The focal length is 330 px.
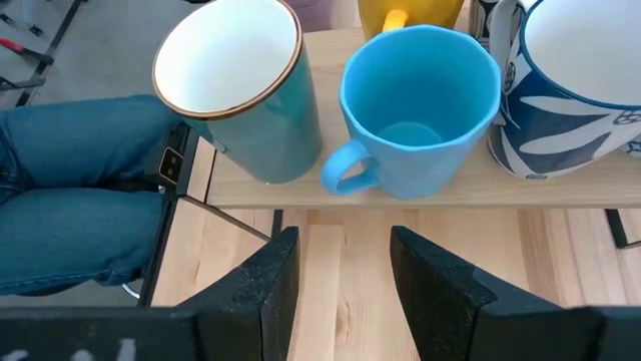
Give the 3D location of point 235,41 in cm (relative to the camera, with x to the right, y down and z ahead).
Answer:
(-5.2, -8.9, 20.7)

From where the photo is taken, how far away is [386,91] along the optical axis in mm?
252

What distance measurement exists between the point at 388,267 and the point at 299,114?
233mm

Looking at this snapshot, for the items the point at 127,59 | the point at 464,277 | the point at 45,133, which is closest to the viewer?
the point at 464,277

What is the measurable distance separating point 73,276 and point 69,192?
0.167 metres

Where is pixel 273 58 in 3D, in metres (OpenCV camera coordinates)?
(-0.027, -0.074, 0.194)

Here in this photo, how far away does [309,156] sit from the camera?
27.5 centimetres

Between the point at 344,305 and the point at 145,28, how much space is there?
7.199 ft

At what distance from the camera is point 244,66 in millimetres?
197

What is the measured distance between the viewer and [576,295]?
0.335m

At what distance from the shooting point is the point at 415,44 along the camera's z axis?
0.219 m

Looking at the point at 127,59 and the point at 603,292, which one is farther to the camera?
the point at 127,59

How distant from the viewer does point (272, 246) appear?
0.089 m

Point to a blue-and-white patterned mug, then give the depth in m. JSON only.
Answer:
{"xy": [571, 90], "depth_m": 0.154}

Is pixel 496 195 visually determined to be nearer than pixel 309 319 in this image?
Yes

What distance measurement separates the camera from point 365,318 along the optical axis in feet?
1.198

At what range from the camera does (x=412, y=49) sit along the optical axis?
22.2cm

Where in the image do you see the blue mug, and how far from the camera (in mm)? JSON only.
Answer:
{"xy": [421, 110], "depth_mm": 268}

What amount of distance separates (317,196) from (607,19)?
0.695 feet
